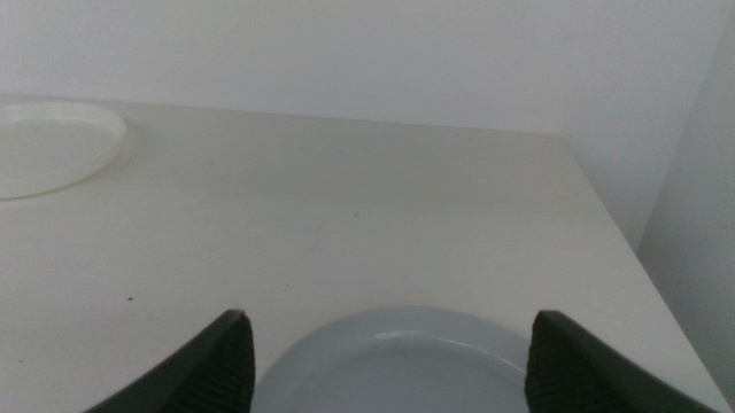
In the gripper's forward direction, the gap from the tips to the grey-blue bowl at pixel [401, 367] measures 15 cm.
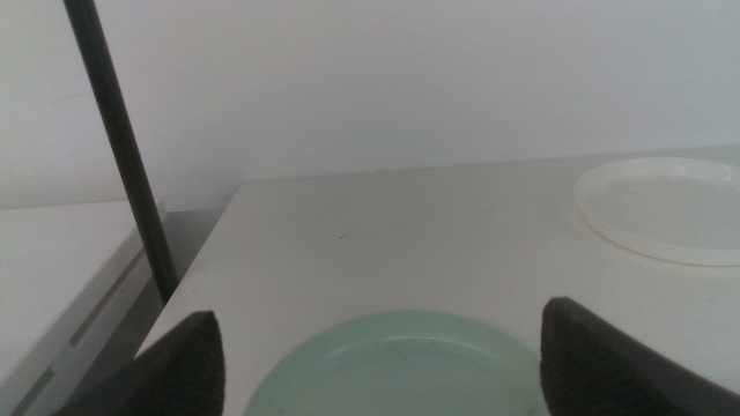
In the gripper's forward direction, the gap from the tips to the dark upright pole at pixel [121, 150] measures 30 cm.
